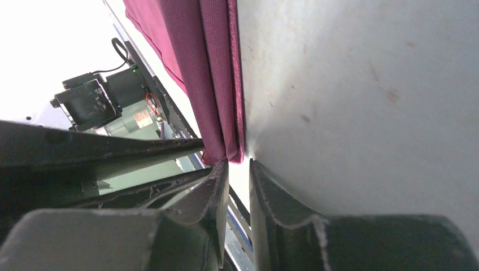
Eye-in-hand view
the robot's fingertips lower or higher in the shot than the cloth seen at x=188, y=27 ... lower
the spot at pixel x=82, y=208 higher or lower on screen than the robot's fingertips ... lower
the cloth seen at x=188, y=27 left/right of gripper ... left
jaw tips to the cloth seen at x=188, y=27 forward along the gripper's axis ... 1.6 cm
